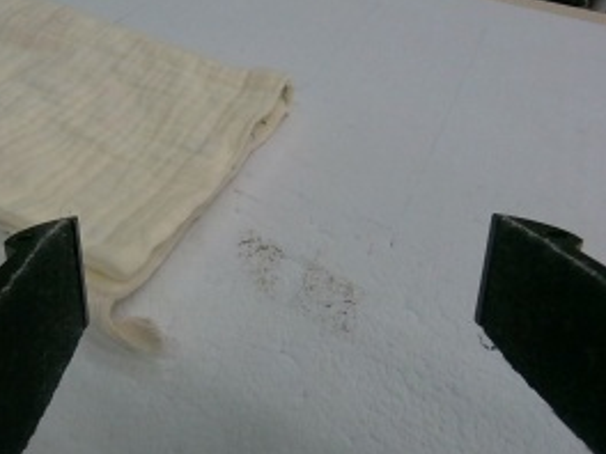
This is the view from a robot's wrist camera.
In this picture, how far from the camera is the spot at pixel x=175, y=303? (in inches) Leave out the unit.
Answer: 6.6
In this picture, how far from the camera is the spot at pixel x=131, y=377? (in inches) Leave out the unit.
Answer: 5.8
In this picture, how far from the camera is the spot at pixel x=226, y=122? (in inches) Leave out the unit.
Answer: 9.3
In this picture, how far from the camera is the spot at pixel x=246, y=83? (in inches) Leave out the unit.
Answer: 10.0
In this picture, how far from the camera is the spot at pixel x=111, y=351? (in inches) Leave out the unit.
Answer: 6.0
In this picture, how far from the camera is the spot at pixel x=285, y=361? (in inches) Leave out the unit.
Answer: 6.2
